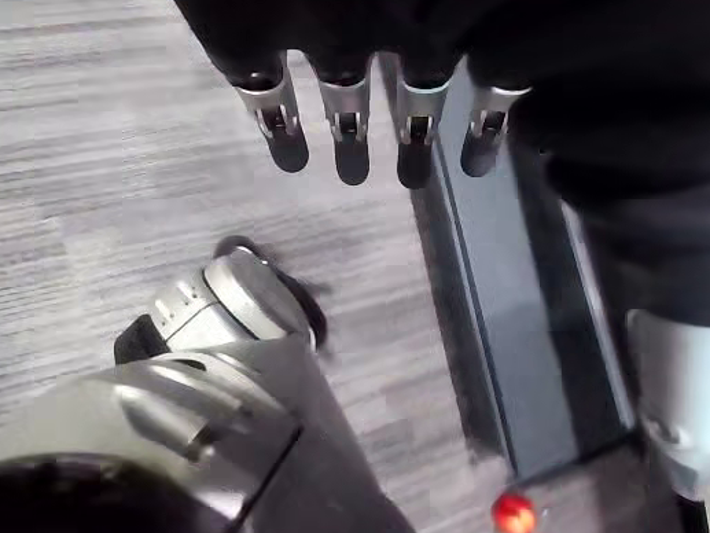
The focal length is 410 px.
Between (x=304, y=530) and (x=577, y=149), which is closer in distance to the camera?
(x=577, y=149)

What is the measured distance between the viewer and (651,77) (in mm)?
51

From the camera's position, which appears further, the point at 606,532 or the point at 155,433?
the point at 606,532

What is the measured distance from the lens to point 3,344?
0.51 m

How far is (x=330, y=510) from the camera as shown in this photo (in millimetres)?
116

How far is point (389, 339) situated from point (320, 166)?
27.0cm

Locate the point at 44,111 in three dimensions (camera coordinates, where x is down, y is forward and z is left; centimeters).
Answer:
(-18.2, 54.1, 36.4)

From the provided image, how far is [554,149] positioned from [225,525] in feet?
0.34

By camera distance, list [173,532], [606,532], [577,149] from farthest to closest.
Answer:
[606,532]
[173,532]
[577,149]

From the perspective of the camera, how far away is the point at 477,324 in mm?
496

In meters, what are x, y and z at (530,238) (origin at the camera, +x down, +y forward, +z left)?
(-0.036, 0.518, -0.226)

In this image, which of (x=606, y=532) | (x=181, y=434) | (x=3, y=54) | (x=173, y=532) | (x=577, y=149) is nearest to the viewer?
(x=577, y=149)

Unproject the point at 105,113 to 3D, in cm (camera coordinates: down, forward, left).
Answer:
(-18.6, 55.1, 30.2)

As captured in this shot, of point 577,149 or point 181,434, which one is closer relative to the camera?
point 577,149

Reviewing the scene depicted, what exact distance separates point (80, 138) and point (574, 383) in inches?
26.81

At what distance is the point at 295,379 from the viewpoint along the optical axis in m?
0.18

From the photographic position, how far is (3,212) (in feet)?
1.72

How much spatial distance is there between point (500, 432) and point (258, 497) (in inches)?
17.80

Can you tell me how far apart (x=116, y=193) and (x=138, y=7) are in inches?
9.37

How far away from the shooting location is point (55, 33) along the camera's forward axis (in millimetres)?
550

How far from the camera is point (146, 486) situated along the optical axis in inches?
3.93

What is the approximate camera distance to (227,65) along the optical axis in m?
0.10

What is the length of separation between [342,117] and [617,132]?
10.3 centimetres
